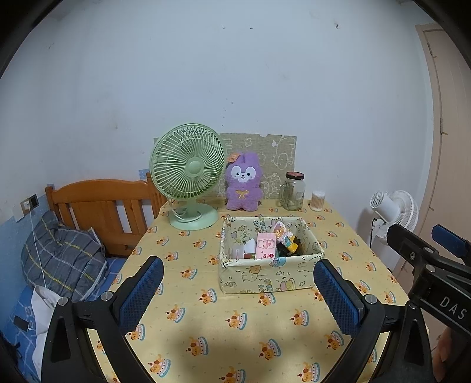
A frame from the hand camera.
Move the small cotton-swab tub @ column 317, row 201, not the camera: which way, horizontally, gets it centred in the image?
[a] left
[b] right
[a]

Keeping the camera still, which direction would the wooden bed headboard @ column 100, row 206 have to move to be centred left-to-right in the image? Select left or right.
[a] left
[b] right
[b]

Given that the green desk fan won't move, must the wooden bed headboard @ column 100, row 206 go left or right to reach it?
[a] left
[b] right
[b]

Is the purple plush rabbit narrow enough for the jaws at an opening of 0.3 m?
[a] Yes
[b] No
[a]

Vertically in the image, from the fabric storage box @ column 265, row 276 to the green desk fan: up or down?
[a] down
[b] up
[b]

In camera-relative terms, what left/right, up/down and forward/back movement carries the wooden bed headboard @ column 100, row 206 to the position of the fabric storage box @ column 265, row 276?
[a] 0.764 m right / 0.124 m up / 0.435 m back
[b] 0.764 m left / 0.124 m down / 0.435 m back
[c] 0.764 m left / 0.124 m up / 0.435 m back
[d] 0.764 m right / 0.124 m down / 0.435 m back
[d]

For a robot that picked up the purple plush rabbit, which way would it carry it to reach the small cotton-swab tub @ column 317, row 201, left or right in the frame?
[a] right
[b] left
[a]

